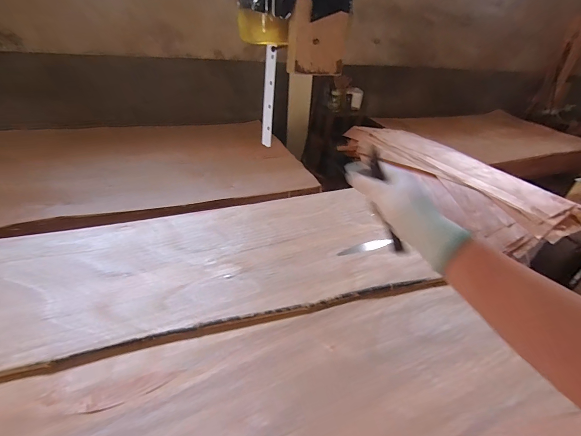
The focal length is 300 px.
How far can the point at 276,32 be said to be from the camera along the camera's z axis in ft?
1.04

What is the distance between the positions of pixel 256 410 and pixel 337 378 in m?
0.18

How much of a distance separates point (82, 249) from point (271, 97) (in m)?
0.78

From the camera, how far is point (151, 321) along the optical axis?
26.85 inches

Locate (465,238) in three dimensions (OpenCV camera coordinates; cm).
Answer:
(18.7, 2.2, 31.6)

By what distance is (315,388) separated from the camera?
60.7 cm

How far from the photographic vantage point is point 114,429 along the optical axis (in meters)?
0.51

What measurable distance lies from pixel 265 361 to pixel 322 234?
0.51 meters

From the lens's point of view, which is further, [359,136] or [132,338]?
[359,136]

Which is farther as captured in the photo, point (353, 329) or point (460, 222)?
point (460, 222)

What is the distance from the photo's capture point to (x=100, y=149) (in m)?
2.08

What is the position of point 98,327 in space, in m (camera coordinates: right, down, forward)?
(-0.434, 0.247, 0.669)

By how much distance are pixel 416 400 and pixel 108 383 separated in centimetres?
60.6

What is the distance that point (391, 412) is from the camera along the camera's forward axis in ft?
1.90

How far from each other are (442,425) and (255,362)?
0.38 meters

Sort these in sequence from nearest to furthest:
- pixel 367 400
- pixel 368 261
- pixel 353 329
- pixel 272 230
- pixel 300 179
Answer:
pixel 367 400 < pixel 353 329 < pixel 368 261 < pixel 272 230 < pixel 300 179

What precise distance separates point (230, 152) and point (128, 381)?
2006 mm

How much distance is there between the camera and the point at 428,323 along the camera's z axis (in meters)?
0.76

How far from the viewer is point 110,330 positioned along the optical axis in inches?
25.94

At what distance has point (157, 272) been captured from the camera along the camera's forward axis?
0.81m

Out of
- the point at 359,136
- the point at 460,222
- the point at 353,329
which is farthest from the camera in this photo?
the point at 359,136

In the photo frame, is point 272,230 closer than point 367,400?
No

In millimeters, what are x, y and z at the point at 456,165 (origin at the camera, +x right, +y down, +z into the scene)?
(1044, -332, 1864)
